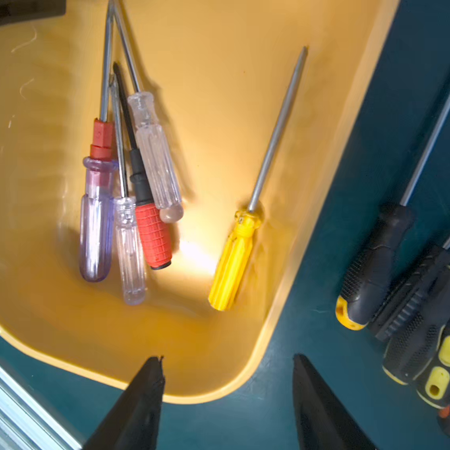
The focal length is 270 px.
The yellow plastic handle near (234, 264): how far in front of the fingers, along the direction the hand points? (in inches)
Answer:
3.6
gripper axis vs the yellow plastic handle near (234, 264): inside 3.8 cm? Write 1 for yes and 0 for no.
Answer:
1
